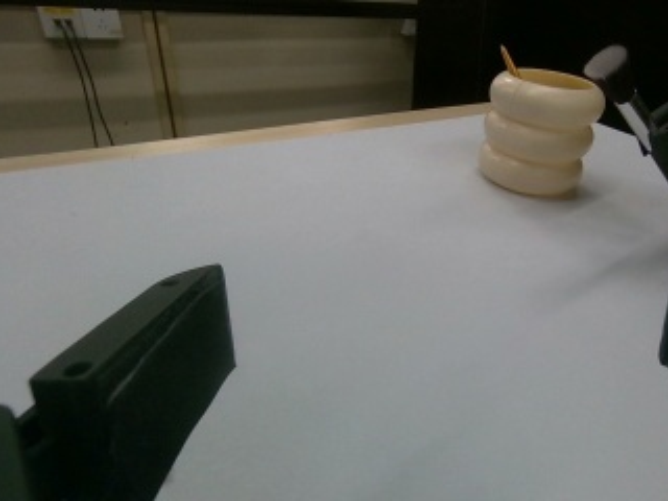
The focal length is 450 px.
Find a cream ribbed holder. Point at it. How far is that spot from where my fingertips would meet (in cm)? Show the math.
Where the fingertips would meet: at (439, 280), depth ~ 11.4 cm
Cream ribbed holder: at (545, 103), depth ~ 37.6 cm
Ahead = object depth - fingertip depth = 37.6 - 11.4 = 26.2 cm
Right of the fingertips ~ 11.1 cm
Down from the fingertips ~ -13.0 cm
Distance = sqrt(ahead**2 + right**2 + down**2) = sqrt(26.2**2 + 11.1**2 + (-13.0)**2) = 31.3 cm
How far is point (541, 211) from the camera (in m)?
0.399
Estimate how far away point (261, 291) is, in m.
0.270
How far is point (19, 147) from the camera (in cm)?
120.7
